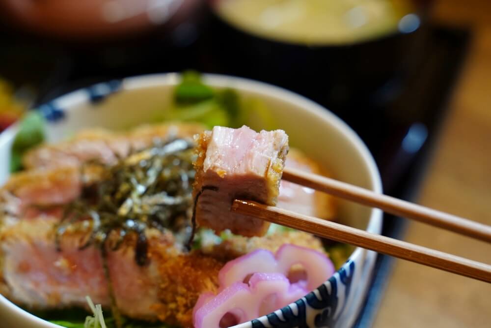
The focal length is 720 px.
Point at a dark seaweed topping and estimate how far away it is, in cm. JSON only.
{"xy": [134, 197], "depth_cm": 26.3}
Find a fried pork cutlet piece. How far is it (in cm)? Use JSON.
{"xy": [105, 145], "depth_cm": 29.7}
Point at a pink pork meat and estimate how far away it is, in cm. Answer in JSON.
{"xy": [237, 176], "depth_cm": 21.7}
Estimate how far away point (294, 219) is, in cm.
22.5
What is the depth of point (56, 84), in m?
0.375
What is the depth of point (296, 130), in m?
0.302
